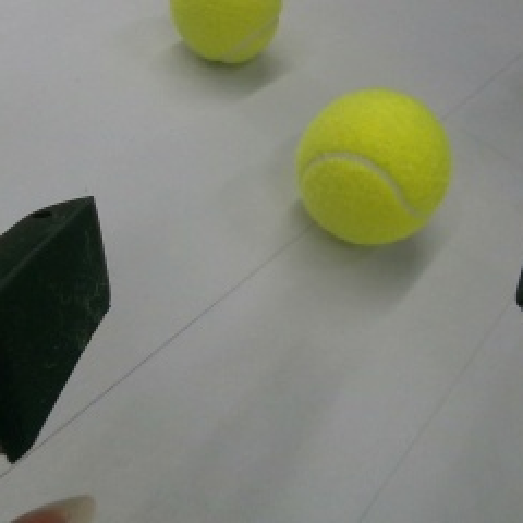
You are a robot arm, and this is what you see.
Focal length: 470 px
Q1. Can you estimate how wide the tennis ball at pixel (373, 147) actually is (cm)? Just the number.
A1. 6.1

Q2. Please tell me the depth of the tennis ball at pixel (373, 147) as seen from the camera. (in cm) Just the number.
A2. 17.6

